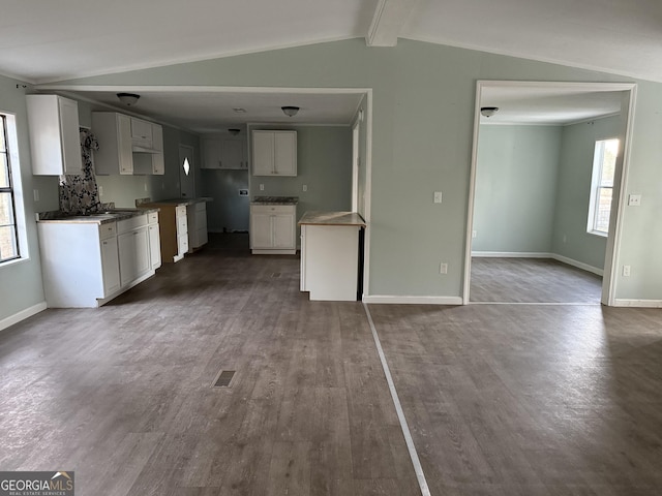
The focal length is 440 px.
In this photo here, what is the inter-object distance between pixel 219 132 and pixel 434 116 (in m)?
6.32

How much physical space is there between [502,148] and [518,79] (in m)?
3.28

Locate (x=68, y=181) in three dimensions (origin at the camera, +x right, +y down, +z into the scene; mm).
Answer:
(-2887, -734, 4895)

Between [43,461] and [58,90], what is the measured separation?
3.82 m

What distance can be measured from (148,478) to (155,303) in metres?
2.99

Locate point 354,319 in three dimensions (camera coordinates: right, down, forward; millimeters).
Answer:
(222, 687, 4250)

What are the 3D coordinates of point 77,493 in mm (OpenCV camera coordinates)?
(-1085, 1050, 1900)

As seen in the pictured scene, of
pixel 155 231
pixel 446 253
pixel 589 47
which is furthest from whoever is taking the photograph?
pixel 155 231

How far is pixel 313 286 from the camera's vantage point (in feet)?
16.0

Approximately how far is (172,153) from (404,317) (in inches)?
231

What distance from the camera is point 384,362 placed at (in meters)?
3.29

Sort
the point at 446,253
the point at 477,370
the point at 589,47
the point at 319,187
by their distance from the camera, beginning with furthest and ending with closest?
the point at 319,187
the point at 446,253
the point at 589,47
the point at 477,370

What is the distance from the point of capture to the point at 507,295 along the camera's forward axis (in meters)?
5.24

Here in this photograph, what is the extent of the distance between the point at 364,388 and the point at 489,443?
2.78ft

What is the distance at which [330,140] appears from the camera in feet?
26.0

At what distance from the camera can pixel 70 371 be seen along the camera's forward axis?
307 centimetres

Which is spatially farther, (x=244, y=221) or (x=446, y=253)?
(x=244, y=221)

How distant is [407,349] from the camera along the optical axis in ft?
11.6

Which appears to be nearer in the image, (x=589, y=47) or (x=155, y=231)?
(x=589, y=47)

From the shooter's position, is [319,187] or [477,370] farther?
[319,187]

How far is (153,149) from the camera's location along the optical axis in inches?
262

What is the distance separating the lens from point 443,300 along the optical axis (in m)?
4.79

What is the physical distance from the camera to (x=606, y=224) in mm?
6559
